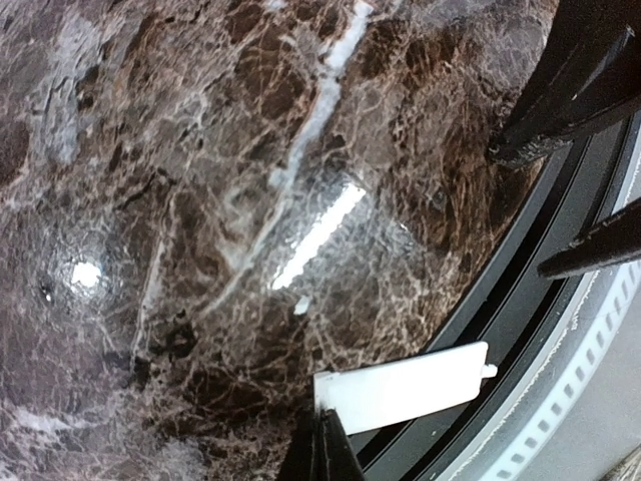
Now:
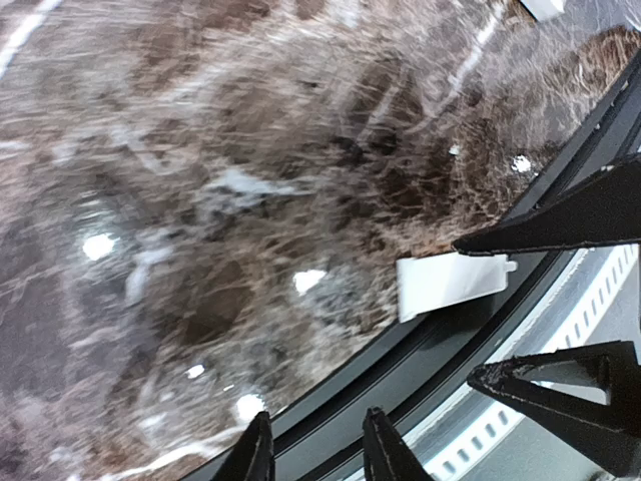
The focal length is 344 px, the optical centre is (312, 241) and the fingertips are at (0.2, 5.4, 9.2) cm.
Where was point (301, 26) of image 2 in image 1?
[9, 195]
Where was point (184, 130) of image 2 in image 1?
out of view
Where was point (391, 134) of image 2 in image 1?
[180, 325]
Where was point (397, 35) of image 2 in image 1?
[150, 135]
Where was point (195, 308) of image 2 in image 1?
out of view
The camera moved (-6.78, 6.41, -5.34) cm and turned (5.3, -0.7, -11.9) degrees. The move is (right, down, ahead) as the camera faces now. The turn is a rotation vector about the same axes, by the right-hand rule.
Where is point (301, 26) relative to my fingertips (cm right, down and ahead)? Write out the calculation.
In image 1: (9, 195)
Lens distortion: too large to triangulate
Depth by eye ≈ 11.8 cm
Right of the camera ≈ -0.4 cm
Down from the camera ≈ -8.5 cm
Offset = (right, down, depth) − fingertips = (-0.4, -8.5, 11.8) − (0.2, 5.4, 9.2) = (-0.6, -13.9, 2.6) cm
Is that point where the fingertips would close? no
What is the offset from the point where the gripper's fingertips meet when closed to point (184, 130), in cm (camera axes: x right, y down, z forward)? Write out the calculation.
In image 1: out of view, so can't triangulate
Depth by eye ≈ 11.4 cm
Right of the camera ≈ -4.6 cm
Down from the camera ≈ -4.0 cm
Offset = (right, down, depth) − fingertips = (-4.6, -4.0, 11.4) − (0.2, 5.4, 9.2) = (-4.8, -9.4, 2.2) cm
Is that point where the fingertips would close? no
